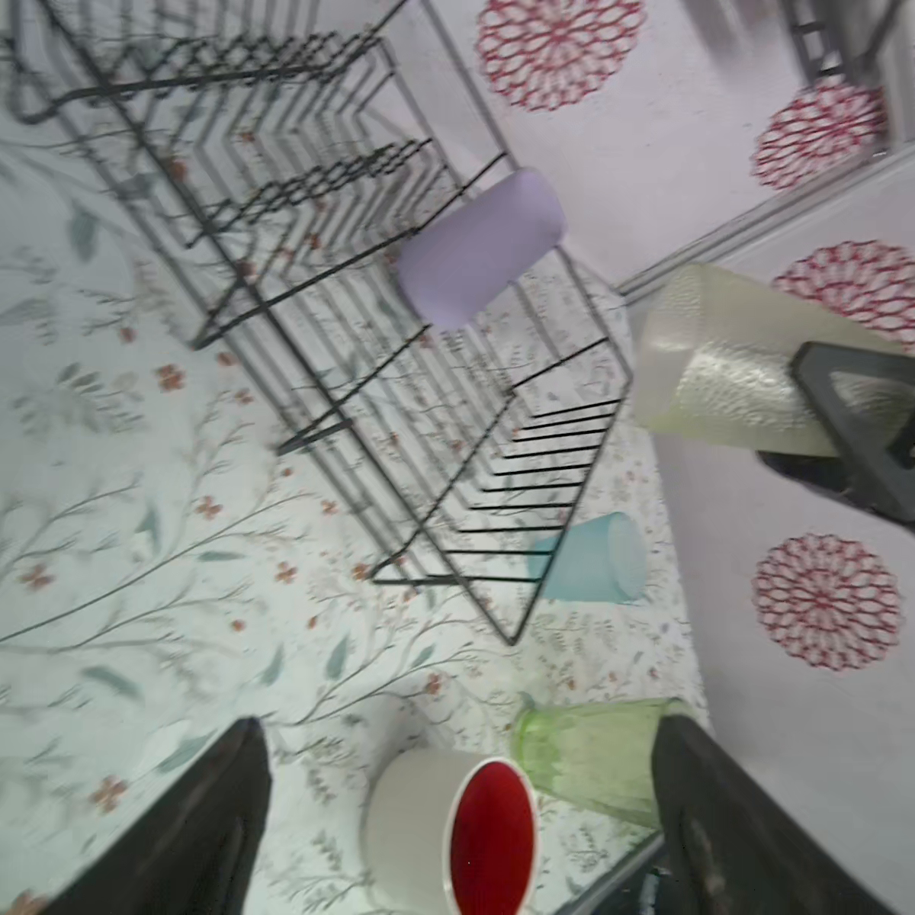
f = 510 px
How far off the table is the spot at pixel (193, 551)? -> approximately 0.000 m
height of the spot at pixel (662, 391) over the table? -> approximately 0.240 m
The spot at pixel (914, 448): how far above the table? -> approximately 0.320 m
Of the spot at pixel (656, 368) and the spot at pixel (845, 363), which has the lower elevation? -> the spot at pixel (656, 368)
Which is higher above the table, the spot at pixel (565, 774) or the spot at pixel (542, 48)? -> the spot at pixel (542, 48)
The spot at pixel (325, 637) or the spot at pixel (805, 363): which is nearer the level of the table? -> the spot at pixel (325, 637)
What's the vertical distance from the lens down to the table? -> approximately 0.327 m
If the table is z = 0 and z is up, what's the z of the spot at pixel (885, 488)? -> approximately 0.307 m
